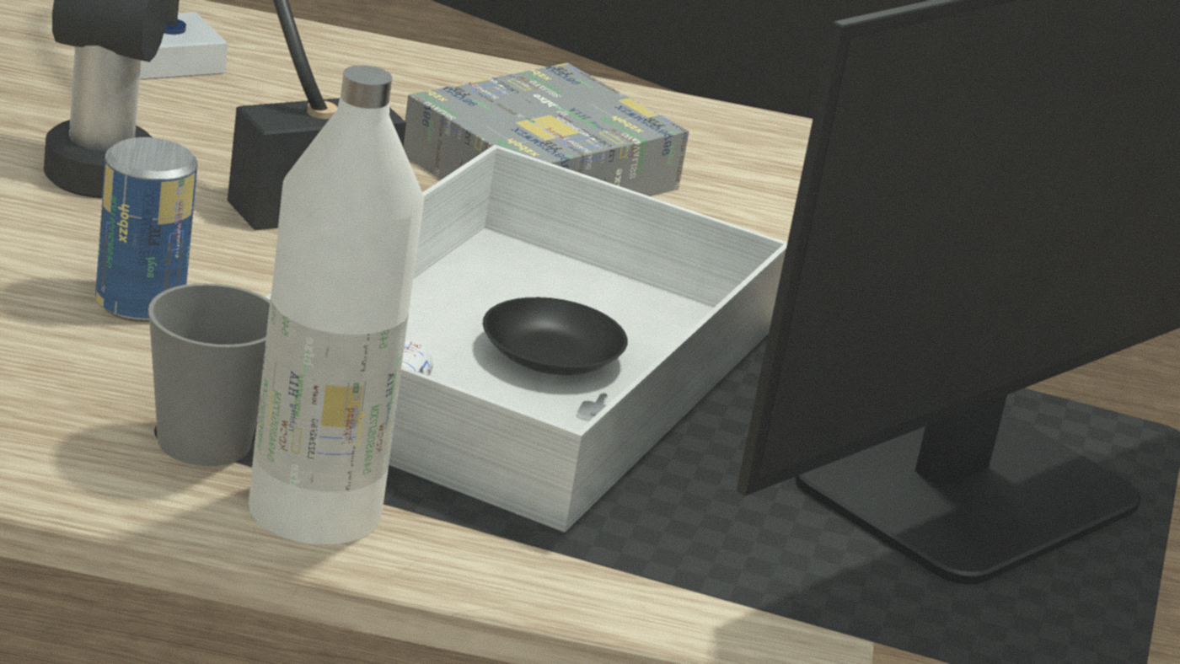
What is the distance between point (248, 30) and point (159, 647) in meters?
1.004

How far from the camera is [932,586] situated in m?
1.796

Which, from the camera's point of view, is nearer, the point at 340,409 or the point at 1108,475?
the point at 340,409

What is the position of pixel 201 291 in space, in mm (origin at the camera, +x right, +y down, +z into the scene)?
(-263, -28, 1808)

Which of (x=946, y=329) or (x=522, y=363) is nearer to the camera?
(x=946, y=329)

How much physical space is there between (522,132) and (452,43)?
9.511ft

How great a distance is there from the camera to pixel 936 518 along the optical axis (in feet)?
6.092

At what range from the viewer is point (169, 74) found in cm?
235.8

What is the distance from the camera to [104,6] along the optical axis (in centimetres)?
206.2

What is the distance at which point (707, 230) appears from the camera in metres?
2.090

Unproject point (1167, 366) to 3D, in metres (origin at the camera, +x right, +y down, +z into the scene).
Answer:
(0.935, 0.057, 4.318)

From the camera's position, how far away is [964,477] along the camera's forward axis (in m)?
1.914

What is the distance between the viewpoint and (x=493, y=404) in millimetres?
1773

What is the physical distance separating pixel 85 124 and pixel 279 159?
160 mm

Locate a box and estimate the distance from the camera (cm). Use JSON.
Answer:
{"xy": [548, 128], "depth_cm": 224.6}

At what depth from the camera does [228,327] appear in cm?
181.9

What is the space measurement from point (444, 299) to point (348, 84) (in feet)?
1.502

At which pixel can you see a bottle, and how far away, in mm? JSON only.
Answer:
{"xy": [337, 323], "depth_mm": 1653}
